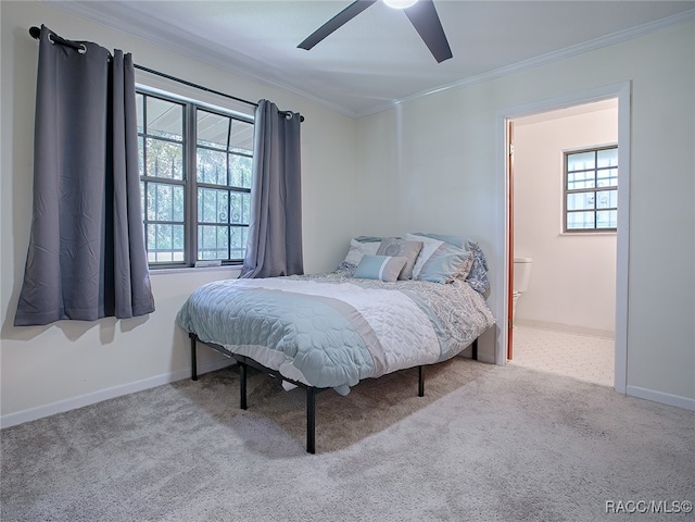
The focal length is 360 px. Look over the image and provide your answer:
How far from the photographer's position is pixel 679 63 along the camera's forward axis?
2.25 m

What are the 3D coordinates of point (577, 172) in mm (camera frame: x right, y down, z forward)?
(2631, -1014, 4109)

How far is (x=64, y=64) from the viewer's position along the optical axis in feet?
6.80

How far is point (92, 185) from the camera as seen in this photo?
84.4 inches

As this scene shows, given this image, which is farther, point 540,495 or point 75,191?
point 75,191

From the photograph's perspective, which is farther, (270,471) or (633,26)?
(633,26)

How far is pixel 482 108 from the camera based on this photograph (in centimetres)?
314

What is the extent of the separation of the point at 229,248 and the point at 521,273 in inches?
129

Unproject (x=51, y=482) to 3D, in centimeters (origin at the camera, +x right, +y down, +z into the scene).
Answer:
(-124, 93, 151)

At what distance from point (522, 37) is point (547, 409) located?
2.48 m

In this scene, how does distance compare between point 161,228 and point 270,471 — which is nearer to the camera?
point 270,471

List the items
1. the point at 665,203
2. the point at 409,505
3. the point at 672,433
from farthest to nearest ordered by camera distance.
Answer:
the point at 665,203 → the point at 672,433 → the point at 409,505

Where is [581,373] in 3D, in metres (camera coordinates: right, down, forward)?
(1.83, 0.88, 2.81)

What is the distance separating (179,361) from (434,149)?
289 centimetres

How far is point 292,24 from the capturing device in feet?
7.78

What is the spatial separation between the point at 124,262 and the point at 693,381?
11.9ft

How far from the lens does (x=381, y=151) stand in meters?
3.88

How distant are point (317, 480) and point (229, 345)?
0.94m

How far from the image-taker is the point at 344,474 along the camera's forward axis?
1549 mm

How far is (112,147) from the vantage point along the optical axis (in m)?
2.25

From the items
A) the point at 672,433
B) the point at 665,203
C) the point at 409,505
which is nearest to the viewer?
the point at 409,505

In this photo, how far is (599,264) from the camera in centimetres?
387

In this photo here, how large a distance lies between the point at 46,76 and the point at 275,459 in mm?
2354
